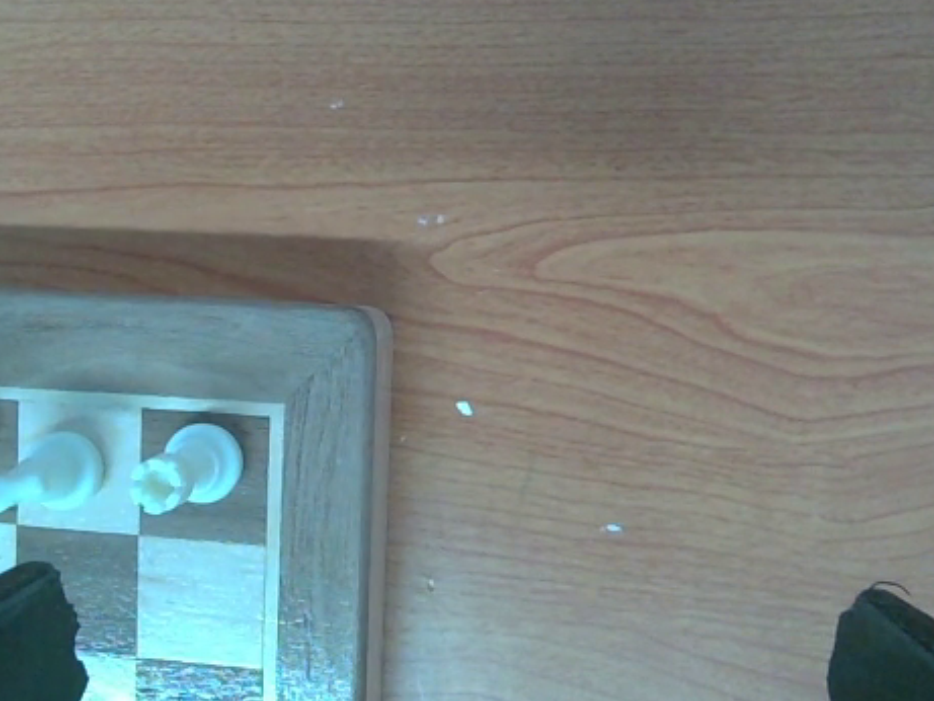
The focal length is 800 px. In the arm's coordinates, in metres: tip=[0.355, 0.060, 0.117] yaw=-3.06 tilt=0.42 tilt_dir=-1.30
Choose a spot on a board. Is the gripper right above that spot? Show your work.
Board: pixel (209, 639)
Going straight down, the gripper lands at: (497, 462)
Offset right in the image ~ -0.065 m
Offset up in the image ~ -0.040 m
Image right, in the arm's axes = (cos(yaw), sin(yaw)) = (cos(-3.06), sin(-3.06)) = (-0.997, -0.082)
Image up, in the arm's axes = (-sin(yaw), cos(yaw)) = (0.082, -0.997)
Move = offset right * image right + offset up * image up = -0.065 * (-0.997, -0.082) + (-0.040) * (0.082, -0.997) = (0.062, 0.045) m
Target = tip + move = (0.355, 0.060) + (0.062, 0.045) = (0.417, 0.105) m
Length of the move = sqrt(0.062**2 + 0.045**2) = 0.077 m
Lined up (within 0.02 m)? 0.077 >= 0.02, so no
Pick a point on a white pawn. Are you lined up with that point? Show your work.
White pawn: pixel (199, 466)
Going straight down, the gripper lands at: (497, 462)
Offset right in the image ~ -0.062 m
Offset up in the image ~ 0.003 m
Image right, in the arm's axes = (cos(yaw), sin(yaw)) = (cos(-3.06), sin(-3.06)) = (-0.997, -0.082)
Image up, in the arm's axes = (-sin(yaw), cos(yaw)) = (0.082, -0.997)
Move = offset right * image right + offset up * image up = -0.062 * (-0.997, -0.082) + 0.003 * (0.082, -0.997) = (0.062, 0.002) m
Target = tip + move = (0.355, 0.060) + (0.062, 0.002) = (0.417, 0.062) m
Length of the move = sqrt(0.062**2 + 0.002**2) = 0.062 m
Lined up (within 0.02 m)? 0.062 >= 0.02, so no
